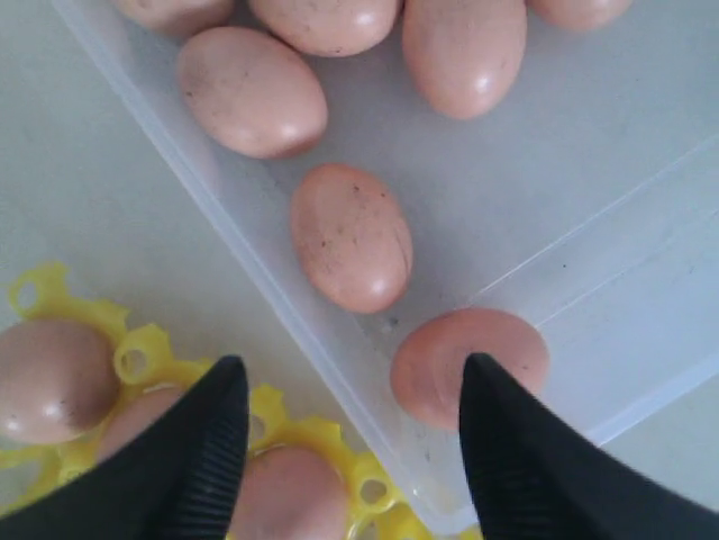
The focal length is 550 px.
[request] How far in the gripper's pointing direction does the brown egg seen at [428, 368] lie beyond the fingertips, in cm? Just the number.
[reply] 6.7
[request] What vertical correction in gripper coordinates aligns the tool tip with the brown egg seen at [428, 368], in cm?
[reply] down by 3.7
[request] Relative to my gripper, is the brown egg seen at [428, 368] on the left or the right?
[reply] right
